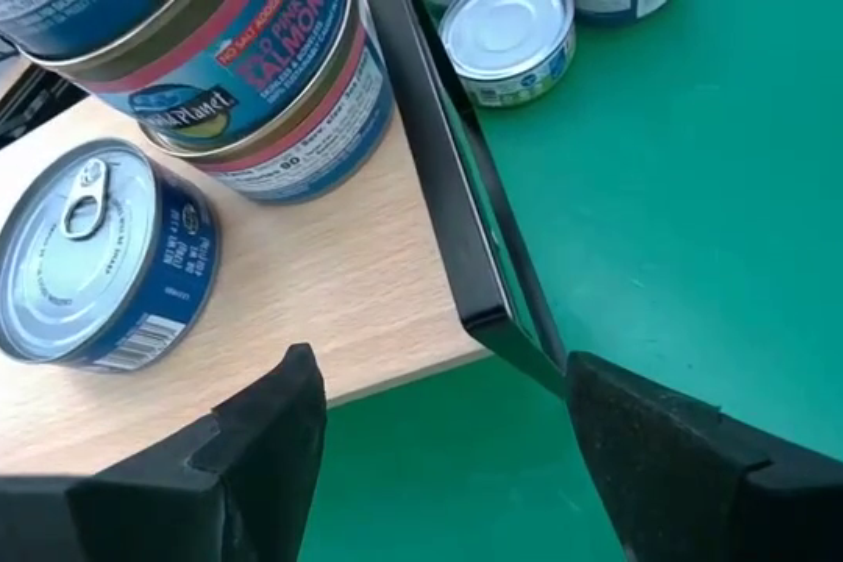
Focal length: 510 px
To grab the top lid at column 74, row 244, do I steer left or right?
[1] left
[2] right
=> [1]
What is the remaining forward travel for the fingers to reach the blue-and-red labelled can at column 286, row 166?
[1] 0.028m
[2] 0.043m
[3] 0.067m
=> [3]
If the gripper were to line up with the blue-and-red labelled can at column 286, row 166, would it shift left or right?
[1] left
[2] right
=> [1]
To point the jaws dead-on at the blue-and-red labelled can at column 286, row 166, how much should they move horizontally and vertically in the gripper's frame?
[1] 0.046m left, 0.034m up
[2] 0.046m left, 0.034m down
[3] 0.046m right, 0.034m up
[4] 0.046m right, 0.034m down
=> [1]
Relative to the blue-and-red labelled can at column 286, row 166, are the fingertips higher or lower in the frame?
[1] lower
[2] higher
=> [1]
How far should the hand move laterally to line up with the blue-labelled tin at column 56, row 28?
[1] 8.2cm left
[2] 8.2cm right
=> [1]
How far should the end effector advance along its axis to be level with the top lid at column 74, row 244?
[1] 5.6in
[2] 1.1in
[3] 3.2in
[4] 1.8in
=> [3]
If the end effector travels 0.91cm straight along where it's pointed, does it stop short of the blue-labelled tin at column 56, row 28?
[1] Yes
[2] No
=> [1]
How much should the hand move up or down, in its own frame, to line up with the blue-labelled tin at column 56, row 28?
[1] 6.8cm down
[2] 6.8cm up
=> [2]
